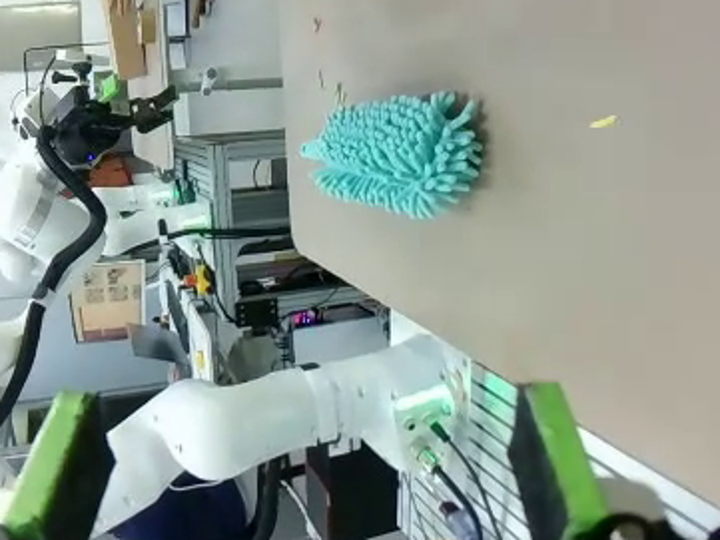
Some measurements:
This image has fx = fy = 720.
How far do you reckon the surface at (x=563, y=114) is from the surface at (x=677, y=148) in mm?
111 millimeters

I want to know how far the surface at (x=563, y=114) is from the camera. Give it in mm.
496 millimeters

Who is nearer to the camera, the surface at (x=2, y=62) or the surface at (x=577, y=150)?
The surface at (x=577, y=150)

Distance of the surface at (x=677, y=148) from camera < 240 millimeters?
No

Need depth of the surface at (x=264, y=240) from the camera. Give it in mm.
2839 millimeters

